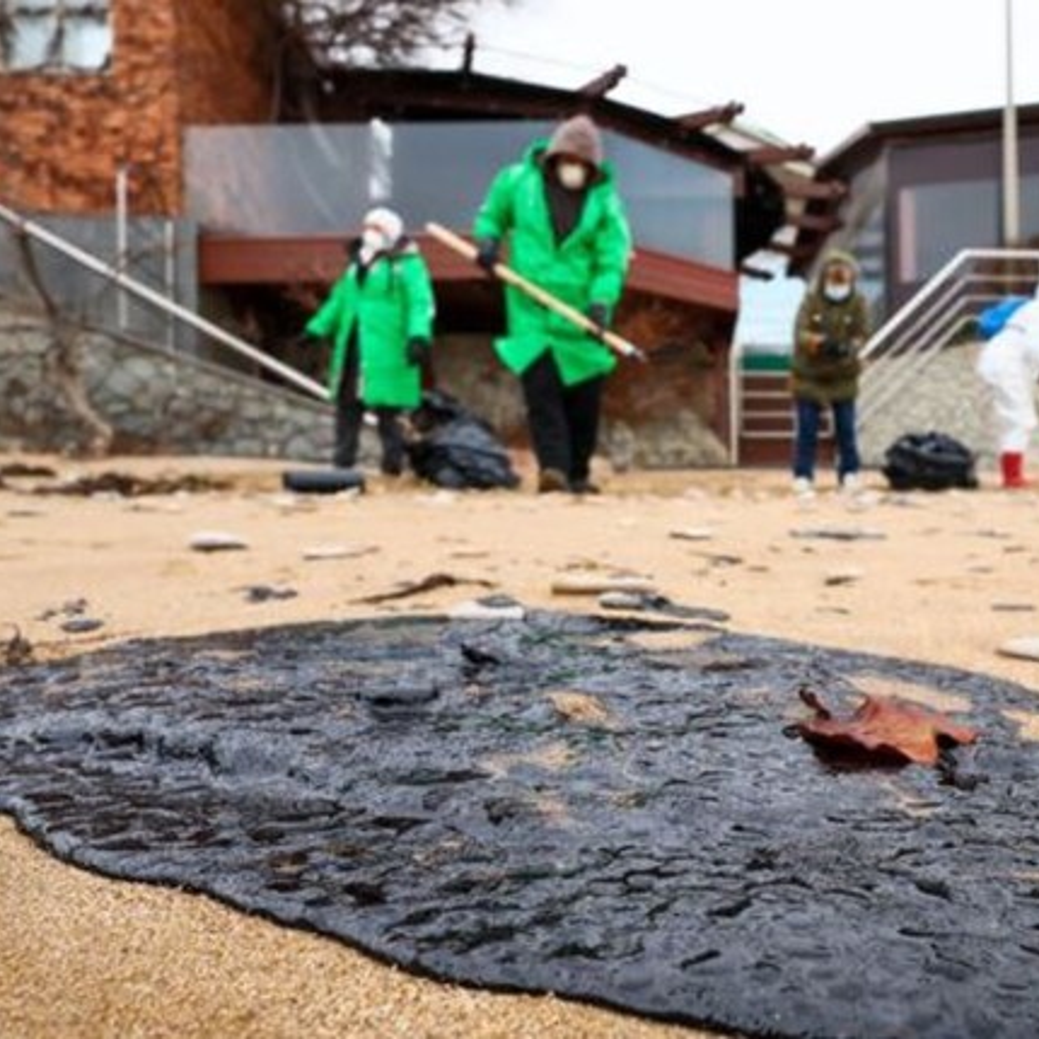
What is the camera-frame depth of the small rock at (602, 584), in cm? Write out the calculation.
Edge pixels: (549, 585), (655, 585)
Physical size across the view ≈ 21.7 cm
Size in pixels = 655 - 549 = 106 px
Focal length ≈ 1260 px
Distance from the camera = focal length * physical size / size in pixels = 1260 * 21.7 / 106 = 257.9 cm
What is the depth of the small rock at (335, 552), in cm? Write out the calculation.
Edge pixels: (300, 555), (379, 549)
Physical size across the view ≈ 20.0 cm
Size in pixels = sqrt((379 - 300)^2 + (555 - 549)^2) = 79 px
Distance from the camera = focal length * physical size / size in pixels = 1260 * 20.0 / 79 = 319.0 cm
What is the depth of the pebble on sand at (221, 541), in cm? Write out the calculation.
Edge pixels: (187, 542), (247, 542)
Physical size across the view ≈ 16.1 cm
Size in pixels = 247 - 187 = 60 px
Distance from the camera = focal length * physical size / size in pixels = 1260 * 16.1 / 60 = 338.1 cm
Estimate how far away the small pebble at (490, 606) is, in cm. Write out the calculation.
Edge pixels: (445, 610), (526, 613)
Physical size across the view ≈ 14.1 cm
Size in pixels = sqrt((526 - 445)^2 + (613 - 610)^2) = 81 px
Distance from the camera = focal length * physical size / size in pixels = 1260 * 14.1 / 81 = 219.3 cm
